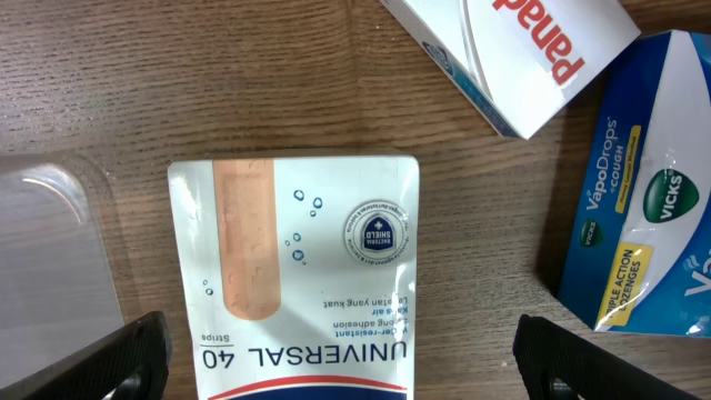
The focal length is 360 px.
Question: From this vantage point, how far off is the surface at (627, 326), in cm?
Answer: 14.0 centimetres

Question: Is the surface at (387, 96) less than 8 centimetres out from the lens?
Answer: nope

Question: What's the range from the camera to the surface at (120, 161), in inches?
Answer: 5.7 inches

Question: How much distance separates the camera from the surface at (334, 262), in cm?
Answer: 11.9 centimetres

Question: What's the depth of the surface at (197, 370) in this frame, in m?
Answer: 0.125 metres

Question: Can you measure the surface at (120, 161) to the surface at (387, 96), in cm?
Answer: 11.1 centimetres

